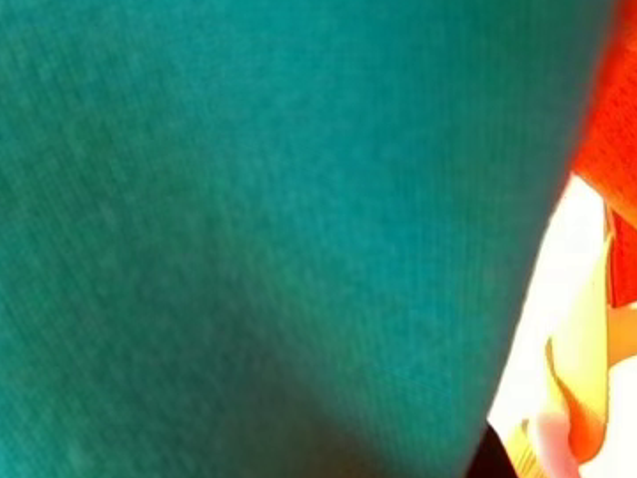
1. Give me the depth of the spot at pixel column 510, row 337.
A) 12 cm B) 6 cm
B) 6 cm
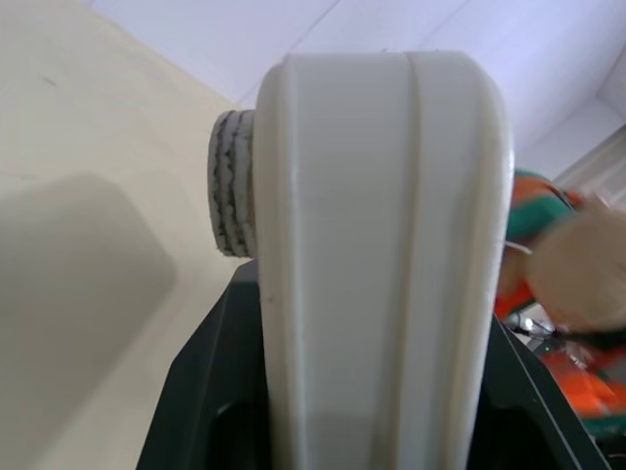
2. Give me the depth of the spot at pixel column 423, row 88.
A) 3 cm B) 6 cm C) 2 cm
B) 6 cm
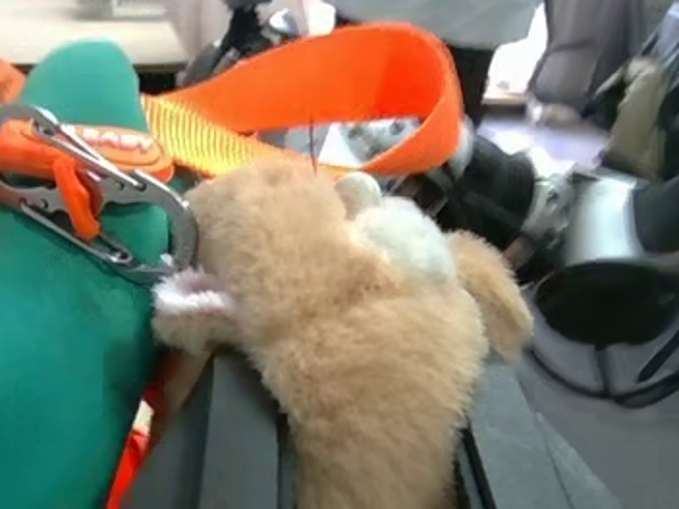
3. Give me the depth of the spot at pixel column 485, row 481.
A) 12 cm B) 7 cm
B) 7 cm
